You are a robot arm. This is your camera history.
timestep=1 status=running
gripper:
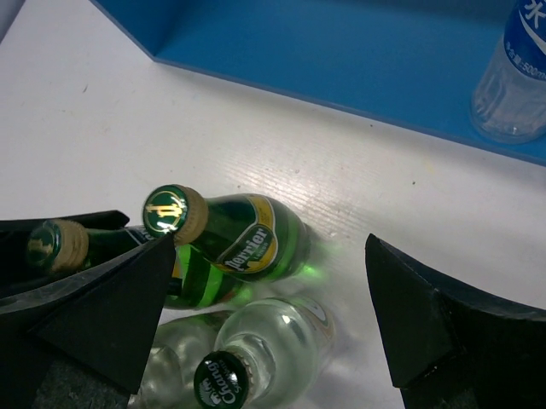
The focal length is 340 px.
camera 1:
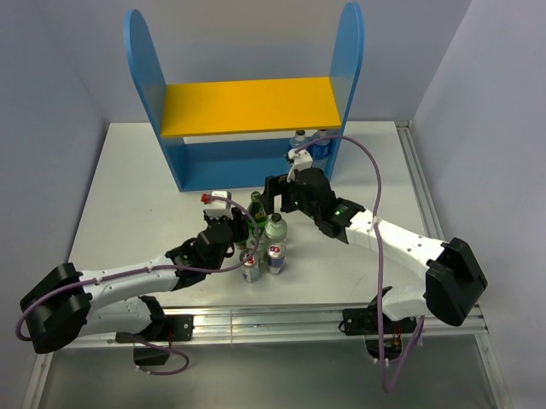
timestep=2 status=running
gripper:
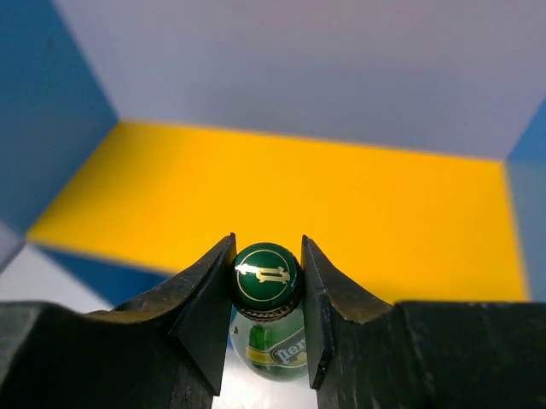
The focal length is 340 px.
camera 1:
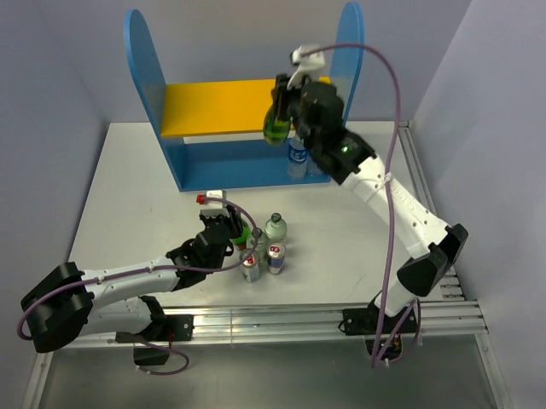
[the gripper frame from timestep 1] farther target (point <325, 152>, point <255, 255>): point <325, 152>
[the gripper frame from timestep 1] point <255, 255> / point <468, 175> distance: 0.205 m
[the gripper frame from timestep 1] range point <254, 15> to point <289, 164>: 0.183 m
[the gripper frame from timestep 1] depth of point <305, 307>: 0.232 m
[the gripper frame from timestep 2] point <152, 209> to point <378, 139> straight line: 0.349 m
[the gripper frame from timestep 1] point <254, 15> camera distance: 0.378 m
